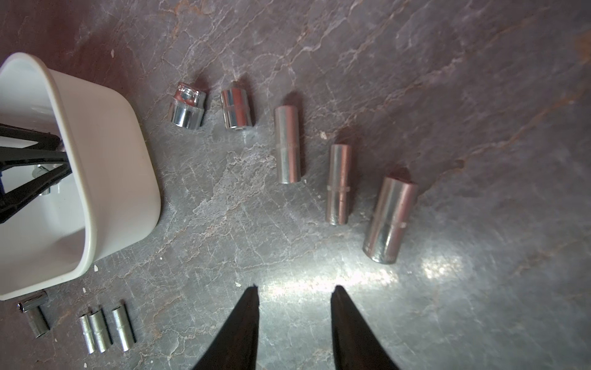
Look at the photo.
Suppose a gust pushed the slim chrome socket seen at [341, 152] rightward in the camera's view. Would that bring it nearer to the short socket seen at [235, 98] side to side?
no

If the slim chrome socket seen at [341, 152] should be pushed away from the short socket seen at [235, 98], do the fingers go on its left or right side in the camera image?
left

